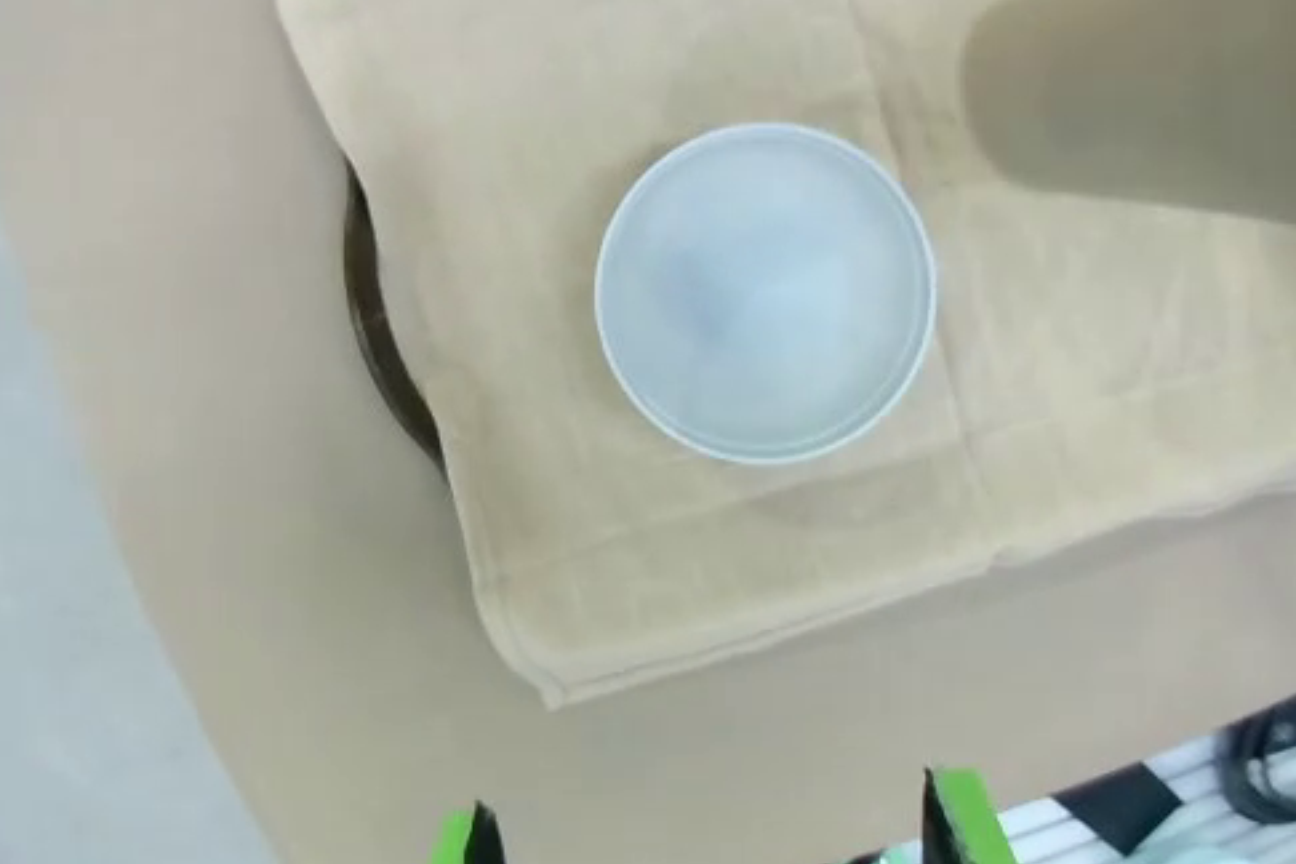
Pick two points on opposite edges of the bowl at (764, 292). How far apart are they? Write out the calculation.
Real span ≈ 12.1 cm
Opposite edges: (596, 294), (937, 294)
Apparent span = 937 - 596 = 341 px
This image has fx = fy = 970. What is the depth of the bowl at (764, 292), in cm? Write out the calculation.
Distance from the camera = focal length * real span / apparent span = 970 * 12.1 / 341 = 34.4 cm
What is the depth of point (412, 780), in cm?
41.1
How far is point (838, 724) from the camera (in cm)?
43.3
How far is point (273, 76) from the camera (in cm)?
32.2
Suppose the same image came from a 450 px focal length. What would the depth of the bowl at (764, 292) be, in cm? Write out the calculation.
Distance from the camera = focal length * real span / apparent span = 450 * 12.1 / 341 = 16.0 cm
